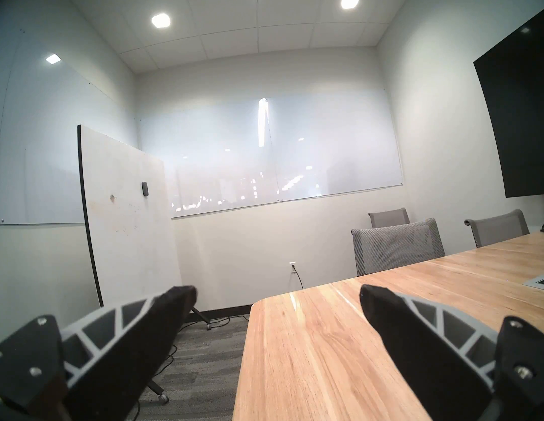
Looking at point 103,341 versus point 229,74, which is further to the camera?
point 229,74

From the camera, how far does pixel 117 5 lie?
5.720 ft

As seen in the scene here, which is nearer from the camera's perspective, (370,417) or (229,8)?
(370,417)

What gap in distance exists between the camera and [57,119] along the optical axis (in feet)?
4.872

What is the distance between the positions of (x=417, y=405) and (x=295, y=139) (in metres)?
2.741

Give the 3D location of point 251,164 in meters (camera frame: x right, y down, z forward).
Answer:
(-0.229, -0.524, 2.772)

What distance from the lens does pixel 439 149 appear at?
209.5 centimetres

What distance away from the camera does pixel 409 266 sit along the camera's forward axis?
97.9 centimetres

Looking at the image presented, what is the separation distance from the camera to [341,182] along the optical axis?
109.04 inches

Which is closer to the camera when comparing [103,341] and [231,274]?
[103,341]

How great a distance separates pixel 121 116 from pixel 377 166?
111.99 inches

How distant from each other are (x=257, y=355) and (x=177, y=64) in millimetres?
3277

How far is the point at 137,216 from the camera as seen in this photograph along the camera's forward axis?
192.3cm

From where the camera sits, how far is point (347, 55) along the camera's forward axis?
2.874 metres

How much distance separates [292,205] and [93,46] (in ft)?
8.179

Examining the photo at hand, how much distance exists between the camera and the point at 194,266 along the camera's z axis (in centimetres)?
270.2

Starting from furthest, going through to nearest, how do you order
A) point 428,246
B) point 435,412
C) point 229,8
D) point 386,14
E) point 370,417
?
point 386,14
point 229,8
point 428,246
point 370,417
point 435,412

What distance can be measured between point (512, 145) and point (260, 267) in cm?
241.4

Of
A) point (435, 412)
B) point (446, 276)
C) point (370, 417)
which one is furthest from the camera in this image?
point (446, 276)

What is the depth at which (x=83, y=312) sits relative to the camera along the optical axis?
4.856 feet

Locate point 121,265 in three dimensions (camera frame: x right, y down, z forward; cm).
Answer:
(-104.4, 37.4, 161.9)

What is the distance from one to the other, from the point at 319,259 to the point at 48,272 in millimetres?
2379

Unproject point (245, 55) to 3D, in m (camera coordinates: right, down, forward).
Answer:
(-0.316, -1.857, 2.853)
